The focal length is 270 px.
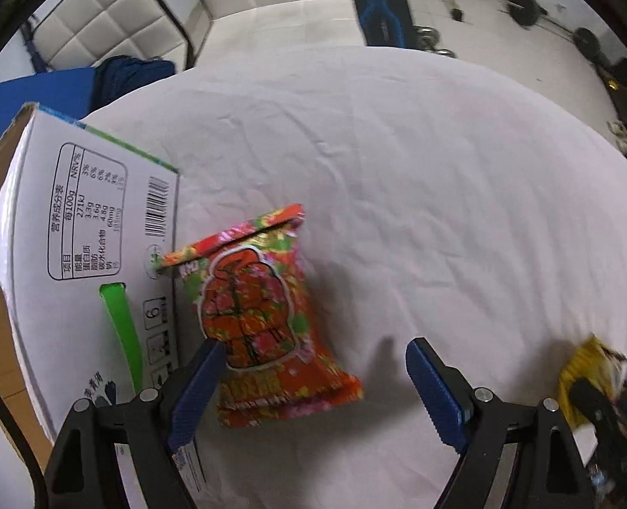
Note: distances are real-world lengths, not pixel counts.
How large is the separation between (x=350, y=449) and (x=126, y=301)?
0.155 metres

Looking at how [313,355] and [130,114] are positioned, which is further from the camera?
[130,114]

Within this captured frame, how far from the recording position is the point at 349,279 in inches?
5.24

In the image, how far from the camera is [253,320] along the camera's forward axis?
117 millimetres

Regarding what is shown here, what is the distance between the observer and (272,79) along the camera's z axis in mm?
134

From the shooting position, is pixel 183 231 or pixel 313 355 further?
pixel 183 231

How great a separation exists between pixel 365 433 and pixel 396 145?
0.550 feet

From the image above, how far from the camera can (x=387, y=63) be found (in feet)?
0.420

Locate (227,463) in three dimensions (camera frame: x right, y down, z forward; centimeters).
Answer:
(-6.3, 15.2, 14.1)

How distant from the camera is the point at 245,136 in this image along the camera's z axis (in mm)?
135

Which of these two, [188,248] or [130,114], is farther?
[130,114]

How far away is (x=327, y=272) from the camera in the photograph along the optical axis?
0.134m

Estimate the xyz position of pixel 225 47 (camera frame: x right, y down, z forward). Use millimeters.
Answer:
(-216, -516, 480)

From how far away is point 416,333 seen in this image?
0.426 ft

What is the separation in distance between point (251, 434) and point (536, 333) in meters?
0.197

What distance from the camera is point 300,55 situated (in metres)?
0.133

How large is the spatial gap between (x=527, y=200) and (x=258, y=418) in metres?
0.197

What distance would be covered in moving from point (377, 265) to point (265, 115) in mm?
103

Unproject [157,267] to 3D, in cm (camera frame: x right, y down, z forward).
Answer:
(-8.6, 0.6, 12.8)

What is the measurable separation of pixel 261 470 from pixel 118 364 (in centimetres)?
12.6

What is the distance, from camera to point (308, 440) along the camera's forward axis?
135 mm
